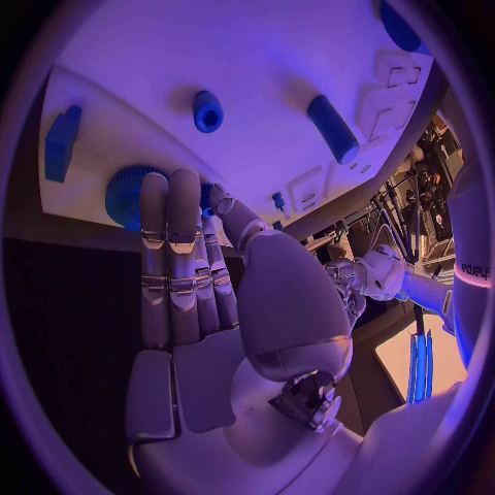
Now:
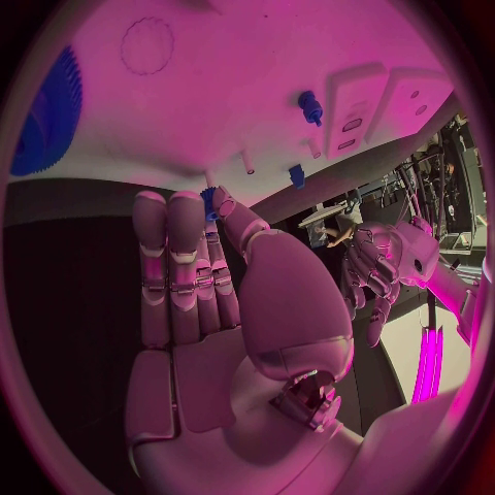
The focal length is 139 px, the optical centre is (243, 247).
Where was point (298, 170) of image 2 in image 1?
[278, 225]
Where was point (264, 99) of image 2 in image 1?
[253, 201]
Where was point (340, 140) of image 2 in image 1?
[303, 206]
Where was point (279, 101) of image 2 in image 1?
[261, 200]
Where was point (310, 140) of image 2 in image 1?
[283, 209]
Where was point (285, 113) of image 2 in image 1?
[265, 203]
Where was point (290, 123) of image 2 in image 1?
[268, 206]
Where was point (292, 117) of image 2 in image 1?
[269, 203]
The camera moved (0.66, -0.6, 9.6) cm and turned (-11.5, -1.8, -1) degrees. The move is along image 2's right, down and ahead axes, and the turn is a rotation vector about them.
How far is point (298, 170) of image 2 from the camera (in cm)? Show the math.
Same point in image 1: (278, 225)
Lens distortion: too large to triangulate
Depth ~ 16.8 cm
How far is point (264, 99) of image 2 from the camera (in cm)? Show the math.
Same point in image 1: (253, 201)
Lens distortion: too large to triangulate
Depth ~ 7.0 cm
